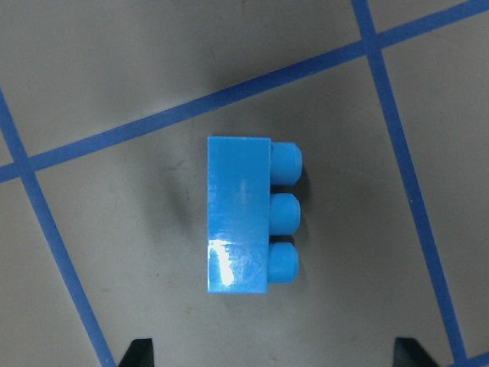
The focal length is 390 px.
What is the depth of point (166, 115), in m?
0.253
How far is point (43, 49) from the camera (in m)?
0.245
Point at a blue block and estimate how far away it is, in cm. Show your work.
Pixel: (246, 214)
Edges: (254, 137), (254, 292)
Size in pixels = 292 − 137 = 155 px
Physical size ≈ 9.3 cm
Depth = focal length × physical size / size in pixels = 390 × 9.3 / 155 = 23.4 cm
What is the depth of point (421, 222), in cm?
26.9
